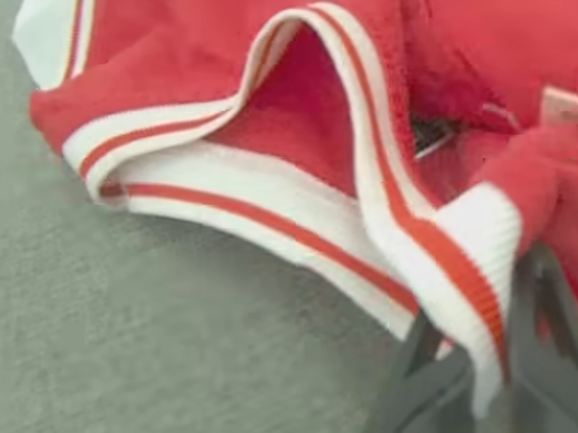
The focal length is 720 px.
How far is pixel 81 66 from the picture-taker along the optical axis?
0.248 meters

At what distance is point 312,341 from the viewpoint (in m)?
0.182

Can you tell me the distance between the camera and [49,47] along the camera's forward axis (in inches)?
11.24

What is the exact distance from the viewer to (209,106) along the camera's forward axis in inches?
7.99

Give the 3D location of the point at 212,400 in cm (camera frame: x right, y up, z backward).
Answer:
(-1.7, -4.4, -17.6)

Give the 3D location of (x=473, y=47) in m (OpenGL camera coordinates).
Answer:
(0.044, 0.042, -0.170)

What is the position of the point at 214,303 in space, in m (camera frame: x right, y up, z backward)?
(-0.018, -0.023, -0.196)

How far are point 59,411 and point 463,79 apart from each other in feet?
0.407

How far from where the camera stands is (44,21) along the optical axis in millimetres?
289

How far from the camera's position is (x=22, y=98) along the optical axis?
0.282 meters

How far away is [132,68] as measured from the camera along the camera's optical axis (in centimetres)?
22.4

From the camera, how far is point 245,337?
18.7 centimetres

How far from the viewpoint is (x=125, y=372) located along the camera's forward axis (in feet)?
0.612
